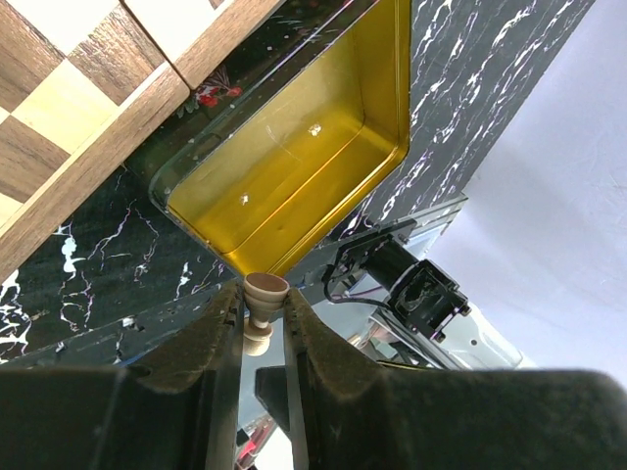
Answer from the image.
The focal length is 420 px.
**Question:** For the log: distance between the spot at [79, 151] and the light tan pawn at [265, 289]?
**Answer:** 4.3 in.

**Question:** Quick one: the spot at [79, 151] or the light tan pawn at [265, 289], which is farther out from the camera?
**Answer:** The spot at [79, 151].

**Question:** What's the camera's distance to the spot at [560, 216]?
**Answer:** 28.9 in.

